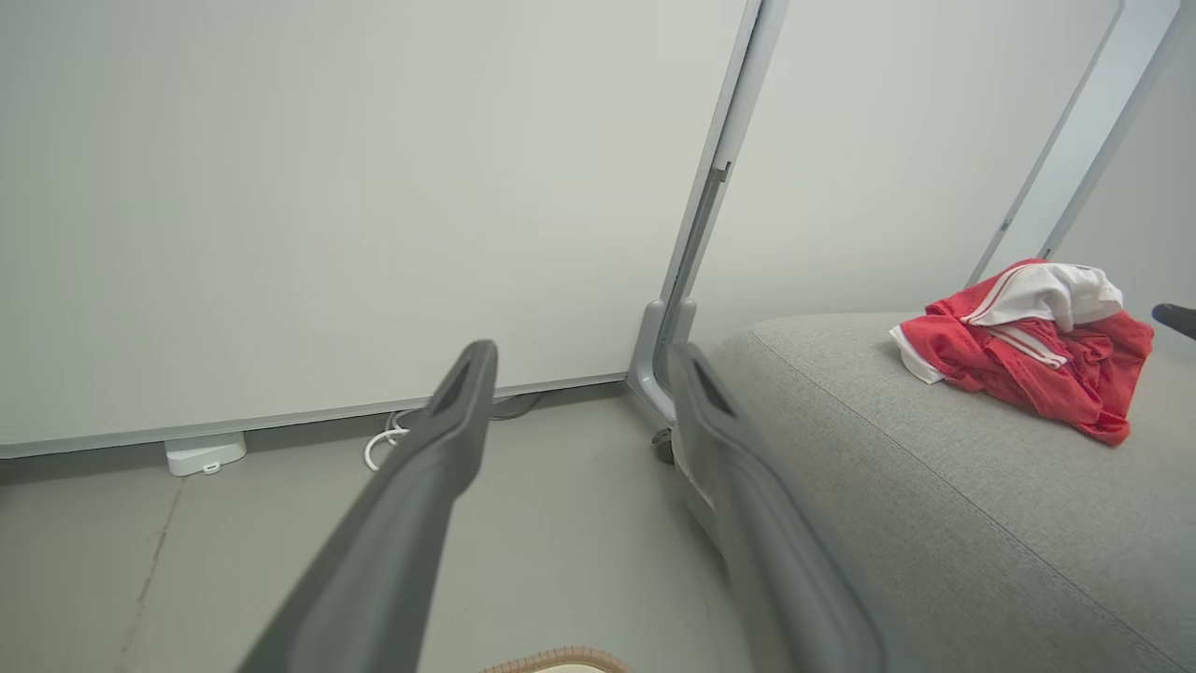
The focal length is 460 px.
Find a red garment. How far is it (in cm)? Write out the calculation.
Location: (1060, 372)
Endpoints: (1006, 401), (1057, 265)
Apparent size = sqrt((1057 - 1006)^2 + (401 - 265)^2) = 145 px
Actual size ≈ 14.3 cm
Depth = focal length * actual size / apparent size = 460 * 14.3 / 145 = 45.4 cm
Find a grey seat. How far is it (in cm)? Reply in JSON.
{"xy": [1011, 526], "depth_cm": 33.7}
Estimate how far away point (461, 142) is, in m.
0.567
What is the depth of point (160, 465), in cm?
61.0
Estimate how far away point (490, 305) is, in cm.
69.9
